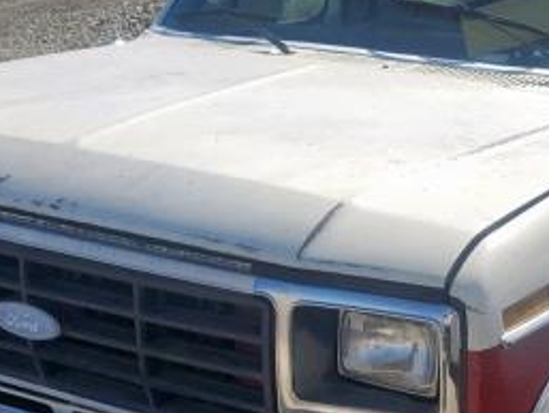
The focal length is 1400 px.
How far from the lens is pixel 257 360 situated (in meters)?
2.72

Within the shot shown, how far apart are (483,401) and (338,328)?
0.31 meters

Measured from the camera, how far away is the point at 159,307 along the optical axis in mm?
2809

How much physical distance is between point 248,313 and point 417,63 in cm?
149

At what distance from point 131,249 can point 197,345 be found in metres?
0.23

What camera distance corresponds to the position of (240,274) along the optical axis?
2.68 metres

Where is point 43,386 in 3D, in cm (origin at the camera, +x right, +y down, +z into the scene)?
(-49, 39, 304)

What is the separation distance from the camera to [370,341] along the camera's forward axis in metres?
2.63

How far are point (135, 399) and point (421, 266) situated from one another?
0.72 metres

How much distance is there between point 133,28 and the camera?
11.4 meters

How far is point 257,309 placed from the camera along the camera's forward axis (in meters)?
2.67

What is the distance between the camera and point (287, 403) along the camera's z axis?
2.66 metres

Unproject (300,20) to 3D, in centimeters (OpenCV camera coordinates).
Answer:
(8, -58, 439)

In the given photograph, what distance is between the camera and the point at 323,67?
3.97m

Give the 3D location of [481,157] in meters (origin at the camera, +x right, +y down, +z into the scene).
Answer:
(0.45, -0.11, 3.05)

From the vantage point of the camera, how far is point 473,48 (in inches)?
157

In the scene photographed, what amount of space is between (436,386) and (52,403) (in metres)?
0.93

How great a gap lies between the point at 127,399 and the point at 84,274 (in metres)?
0.27
